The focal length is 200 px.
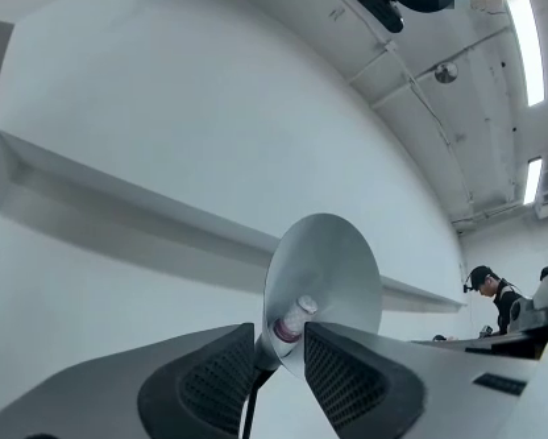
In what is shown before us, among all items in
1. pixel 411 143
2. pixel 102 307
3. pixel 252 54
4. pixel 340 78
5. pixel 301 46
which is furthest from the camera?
pixel 411 143

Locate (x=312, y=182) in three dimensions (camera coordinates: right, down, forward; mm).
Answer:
(145, -140, 731)

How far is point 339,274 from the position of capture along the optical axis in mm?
203

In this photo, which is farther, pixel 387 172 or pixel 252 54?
pixel 387 172

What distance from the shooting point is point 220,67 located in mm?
635

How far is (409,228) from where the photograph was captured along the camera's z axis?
1.28 metres

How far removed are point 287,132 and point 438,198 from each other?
3.22 meters

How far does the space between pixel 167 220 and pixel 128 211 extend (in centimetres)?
11.6

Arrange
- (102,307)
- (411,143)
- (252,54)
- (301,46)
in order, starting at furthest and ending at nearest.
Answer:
(411,143) → (301,46) → (252,54) → (102,307)

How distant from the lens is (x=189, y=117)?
0.50m

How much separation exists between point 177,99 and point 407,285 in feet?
4.74

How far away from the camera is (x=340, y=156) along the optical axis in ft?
3.06

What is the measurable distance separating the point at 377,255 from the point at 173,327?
88.0 cm

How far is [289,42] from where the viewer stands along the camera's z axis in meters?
1.08

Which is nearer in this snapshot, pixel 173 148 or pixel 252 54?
pixel 173 148

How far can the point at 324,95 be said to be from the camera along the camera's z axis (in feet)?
3.52

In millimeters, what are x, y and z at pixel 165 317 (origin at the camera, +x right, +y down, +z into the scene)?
(-294, 260, 465)

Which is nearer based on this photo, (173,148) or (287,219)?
(173,148)

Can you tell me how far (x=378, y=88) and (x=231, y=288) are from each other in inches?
77.50

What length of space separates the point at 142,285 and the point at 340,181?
32.83 inches

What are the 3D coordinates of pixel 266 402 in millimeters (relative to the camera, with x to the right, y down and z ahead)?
(-29, 615, 521)

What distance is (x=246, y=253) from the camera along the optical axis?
672mm

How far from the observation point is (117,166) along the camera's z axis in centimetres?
36.5
